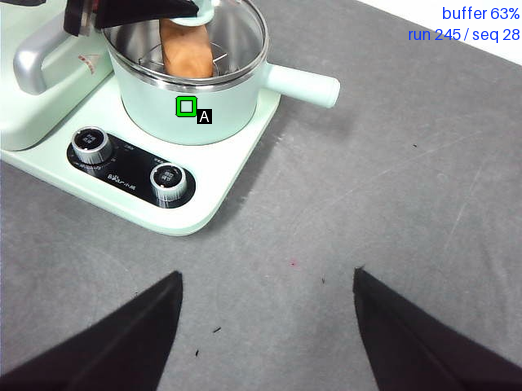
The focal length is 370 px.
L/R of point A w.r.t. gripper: Left
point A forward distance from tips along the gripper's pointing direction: 24.7 centimeters
